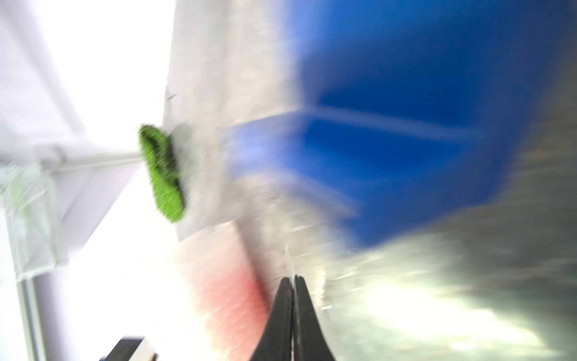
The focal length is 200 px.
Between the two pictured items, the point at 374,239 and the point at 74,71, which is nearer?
the point at 374,239

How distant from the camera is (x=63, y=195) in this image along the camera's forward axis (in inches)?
25.99

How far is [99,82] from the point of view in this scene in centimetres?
42.5

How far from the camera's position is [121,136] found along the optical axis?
0.64 metres

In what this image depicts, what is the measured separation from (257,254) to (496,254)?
19.8cm

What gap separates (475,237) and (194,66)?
33.2cm

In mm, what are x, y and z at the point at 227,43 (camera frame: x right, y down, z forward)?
(-61, -120, 198)

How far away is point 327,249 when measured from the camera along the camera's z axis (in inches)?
5.36

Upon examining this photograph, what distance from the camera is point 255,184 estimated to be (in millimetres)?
201

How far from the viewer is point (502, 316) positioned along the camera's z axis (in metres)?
0.07

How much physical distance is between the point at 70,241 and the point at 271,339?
92.5 centimetres

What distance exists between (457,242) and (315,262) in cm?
9.1

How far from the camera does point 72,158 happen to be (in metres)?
0.68

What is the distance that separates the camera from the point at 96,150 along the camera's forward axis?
0.68 metres

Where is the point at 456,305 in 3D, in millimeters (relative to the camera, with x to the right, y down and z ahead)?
(68, 50, 83)

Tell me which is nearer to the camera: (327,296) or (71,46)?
(327,296)

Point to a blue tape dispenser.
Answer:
[406, 155]

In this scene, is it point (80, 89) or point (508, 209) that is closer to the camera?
point (508, 209)
